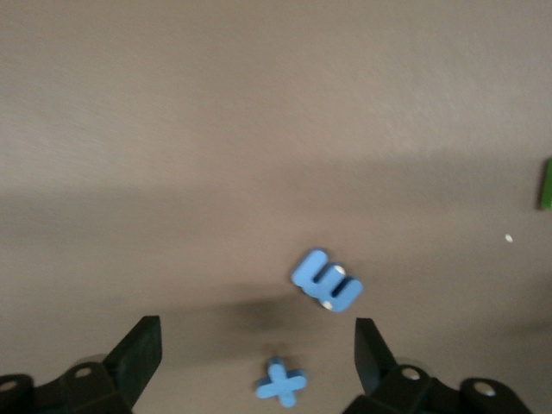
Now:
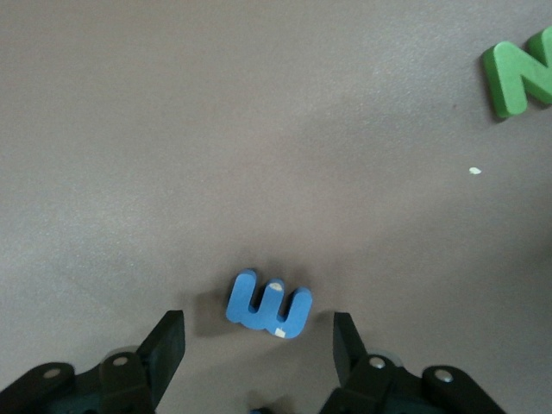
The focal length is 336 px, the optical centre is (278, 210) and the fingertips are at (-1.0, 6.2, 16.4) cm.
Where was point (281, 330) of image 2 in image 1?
[329, 303]
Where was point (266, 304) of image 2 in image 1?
[326, 279]
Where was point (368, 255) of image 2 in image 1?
[411, 271]
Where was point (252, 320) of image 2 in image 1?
[310, 288]
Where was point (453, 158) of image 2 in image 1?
[494, 224]
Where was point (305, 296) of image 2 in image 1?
[358, 284]
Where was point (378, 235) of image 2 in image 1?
[424, 259]
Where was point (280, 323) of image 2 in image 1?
[331, 297]
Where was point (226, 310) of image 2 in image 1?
[292, 273]
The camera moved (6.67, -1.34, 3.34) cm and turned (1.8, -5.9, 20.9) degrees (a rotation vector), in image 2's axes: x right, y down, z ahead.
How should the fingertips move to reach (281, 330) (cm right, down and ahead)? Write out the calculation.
Same point in image 1: (329, 303)
Lens distortion: small
Corrected for the turn = (329, 303) rotated by (-1.8, 5.9, -20.9) degrees = (398, 285)
Shift in x = 398 - 281 = 117 px
Pixels from centre = 398 - 278 = 120 px
Depth = (focal length * move right - pixels from centre * move ahead) / shift = (336 * 6.67 - 120 * 3.34) / 117 = (2241.12 - 400.8) / 117 = 1840.32 / 117 = 15.7 cm
Right of the camera = (x - centre x) * depth / focal length = (281 - 278) * 15.7 / 336 = 0.1 cm
Down from the camera = (y - centre y) * depth / focal length = (330 - 210) * 15.7 / 336 = 5.6 cm
Offset = (right, down, depth) - fingertips = (0.1, 5.6, 15.7) - (-1.0, 6.2, 16.4) = (1.1, -0.6, -0.7) cm
Between the fingers? yes
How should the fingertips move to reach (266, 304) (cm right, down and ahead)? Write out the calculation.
Same point in image 1: (326, 279)
Lens distortion: small
Corrected for the turn = (326, 279) rotated by (-1.8, 5.9, -20.9) degrees = (386, 263)
Shift in x = 386 - 266 = 120 px
Pixels from centre = 386 - 278 = 108 px
Depth = (focal length * move right - pixels from centre * move ahead) / shift = (336 * 6.67 - 108 * 3.34) / 120 = (2241.12 - 360.72) / 120 = 1880.4 / 120 = 15.7 cm
Right of the camera = (x - centre x) * depth / focal length = (266 - 278) * 15.7 / 336 = -0.6 cm
Down from the camera = (y - centre y) * depth / focal length = (304 - 210) * 15.7 / 336 = 4.4 cm
Offset = (right, down, depth) - fingertips = (-0.6, 4.4, 15.7) - (-1.0, 6.2, 16.4) = (0.4, -1.8, -0.7) cm
Between the fingers? no
